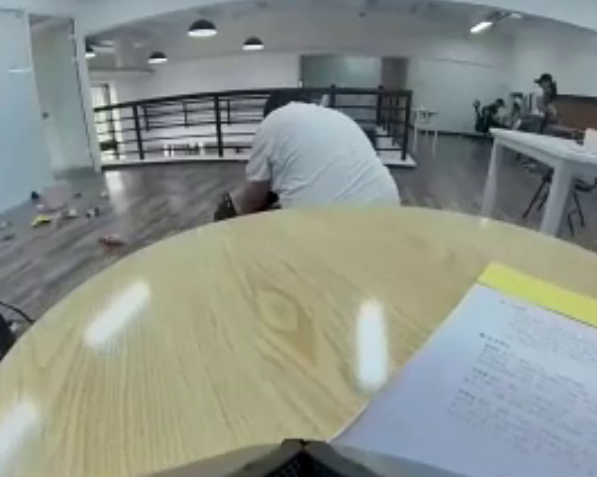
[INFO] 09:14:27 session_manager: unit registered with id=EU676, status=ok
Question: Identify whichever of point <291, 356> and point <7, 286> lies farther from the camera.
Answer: point <7, 286>

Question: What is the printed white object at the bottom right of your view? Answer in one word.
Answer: Paper

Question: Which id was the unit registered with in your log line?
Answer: The unit was registered with the id EU676.

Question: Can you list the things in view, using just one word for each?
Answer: Table, paper, person, railing, lamps, floor

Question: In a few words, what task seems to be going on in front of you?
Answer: Unclear; someone is bending over

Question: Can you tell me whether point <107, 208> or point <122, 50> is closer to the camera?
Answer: point <107, 208>

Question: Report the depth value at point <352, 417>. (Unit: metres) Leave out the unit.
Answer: 0.17

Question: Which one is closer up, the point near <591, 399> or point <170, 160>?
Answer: point near <591, 399>

